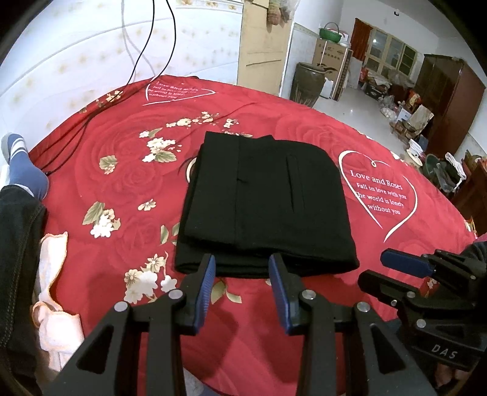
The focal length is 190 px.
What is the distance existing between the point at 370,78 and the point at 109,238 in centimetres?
507.1

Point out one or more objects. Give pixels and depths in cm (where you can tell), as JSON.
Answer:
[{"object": "white cloth", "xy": [59, 327]}, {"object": "blue sock", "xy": [23, 170]}, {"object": "red rose-print bed sheet", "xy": [127, 170], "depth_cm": 25.3}]

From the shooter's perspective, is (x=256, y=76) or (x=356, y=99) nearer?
(x=256, y=76)

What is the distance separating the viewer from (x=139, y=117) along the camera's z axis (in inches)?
13.34

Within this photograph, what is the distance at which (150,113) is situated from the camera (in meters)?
0.351

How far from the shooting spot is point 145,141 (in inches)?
11.61

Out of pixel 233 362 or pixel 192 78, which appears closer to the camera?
pixel 233 362

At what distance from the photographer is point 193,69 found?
56.3cm

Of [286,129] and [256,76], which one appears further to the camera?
[256,76]

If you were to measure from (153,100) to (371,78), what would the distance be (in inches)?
190.19

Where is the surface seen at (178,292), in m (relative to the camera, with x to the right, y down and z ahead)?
(-0.028, 0.037, 0.074)

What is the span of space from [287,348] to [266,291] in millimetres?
67

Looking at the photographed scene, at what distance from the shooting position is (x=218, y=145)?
24.9 cm

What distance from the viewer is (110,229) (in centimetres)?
19.7

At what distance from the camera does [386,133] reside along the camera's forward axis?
72.71 inches

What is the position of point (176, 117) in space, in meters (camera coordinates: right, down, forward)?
(-0.133, -0.193, 0.344)

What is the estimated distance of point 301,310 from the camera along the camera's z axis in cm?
6.9

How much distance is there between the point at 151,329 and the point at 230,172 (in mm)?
195
